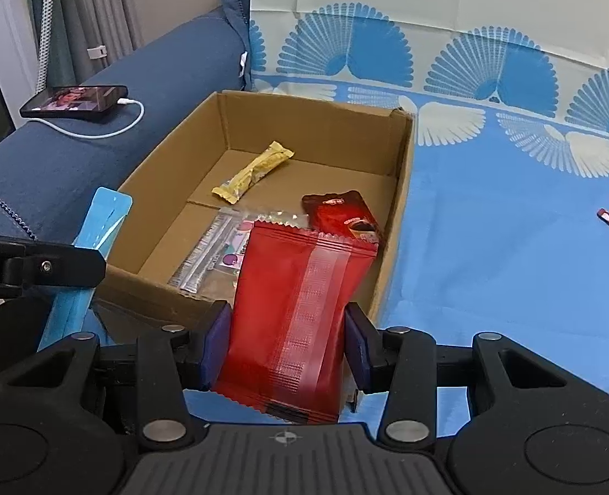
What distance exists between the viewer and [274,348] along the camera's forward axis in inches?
5.29

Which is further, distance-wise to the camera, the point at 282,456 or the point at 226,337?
the point at 226,337

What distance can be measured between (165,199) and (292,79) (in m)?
0.452

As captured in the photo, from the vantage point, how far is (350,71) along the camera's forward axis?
0.775m

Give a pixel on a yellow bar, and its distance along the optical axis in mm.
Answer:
(255, 170), 550 mm

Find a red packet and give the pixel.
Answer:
(299, 308)

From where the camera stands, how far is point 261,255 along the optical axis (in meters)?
0.158

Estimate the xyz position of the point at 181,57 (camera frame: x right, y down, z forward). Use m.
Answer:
(-0.215, -0.331, 0.648)

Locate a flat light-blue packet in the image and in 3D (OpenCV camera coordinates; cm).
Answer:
(101, 225), at (-10.5, -1.0, 19.7)

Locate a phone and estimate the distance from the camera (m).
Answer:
[76, 101], 0.483 m

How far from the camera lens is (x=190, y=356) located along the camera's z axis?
9.7 cm

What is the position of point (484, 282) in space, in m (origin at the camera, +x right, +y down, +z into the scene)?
(0.219, 0.046, 0.470)

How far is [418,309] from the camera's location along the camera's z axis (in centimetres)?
45.2

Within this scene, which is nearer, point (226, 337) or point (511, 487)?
point (511, 487)

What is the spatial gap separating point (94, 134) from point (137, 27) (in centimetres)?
82.8

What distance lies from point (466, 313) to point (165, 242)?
369mm

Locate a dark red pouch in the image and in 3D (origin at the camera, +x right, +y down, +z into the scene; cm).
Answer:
(338, 212), at (4.2, -4.3, 50.9)

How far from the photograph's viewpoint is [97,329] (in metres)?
0.417

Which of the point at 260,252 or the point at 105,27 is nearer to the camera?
the point at 260,252

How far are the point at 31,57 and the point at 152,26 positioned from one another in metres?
0.394

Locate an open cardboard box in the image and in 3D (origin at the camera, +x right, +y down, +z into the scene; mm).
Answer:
[401, 187], at (98, -59, 407)

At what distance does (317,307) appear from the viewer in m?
0.142

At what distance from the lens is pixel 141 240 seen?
46.0 cm
